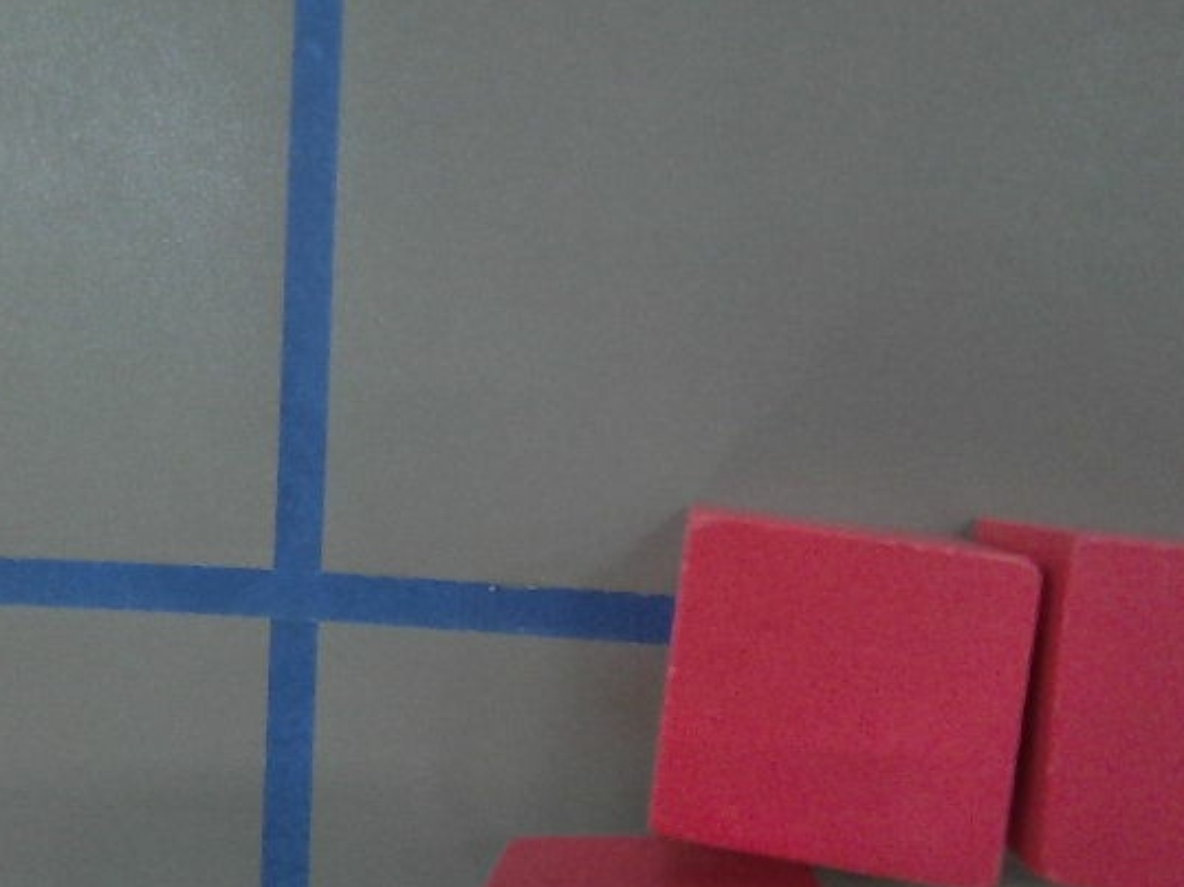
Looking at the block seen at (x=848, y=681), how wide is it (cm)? About 5.0 centimeters
